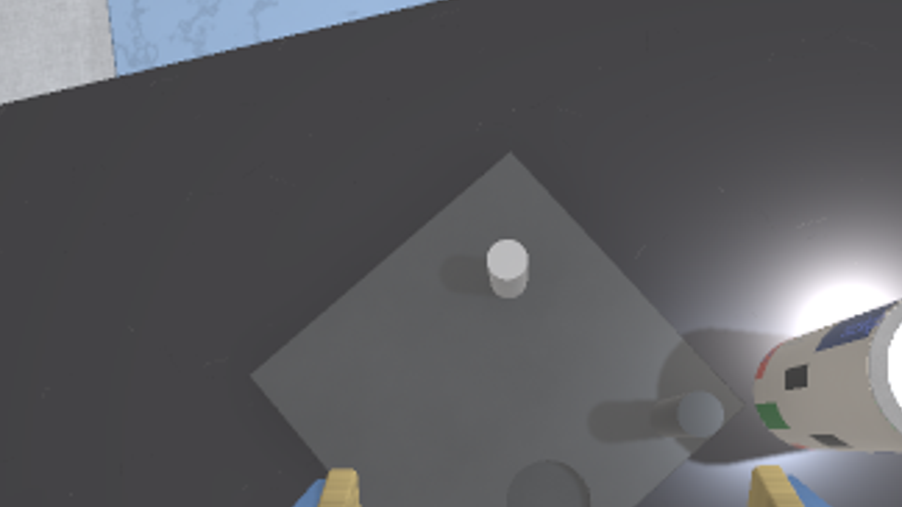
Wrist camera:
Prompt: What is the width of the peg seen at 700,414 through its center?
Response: Approximately 1.8 centimeters.

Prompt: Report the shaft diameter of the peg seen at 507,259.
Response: Approximately 1.7 centimeters.

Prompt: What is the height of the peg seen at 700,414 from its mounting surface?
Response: Approximately 6.6 centimeters.

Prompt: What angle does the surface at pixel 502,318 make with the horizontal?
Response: Approximately 0 deg.

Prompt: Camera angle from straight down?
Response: Approximately 14 deg.

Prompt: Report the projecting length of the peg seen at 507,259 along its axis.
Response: Approximately 4.6 centimeters.

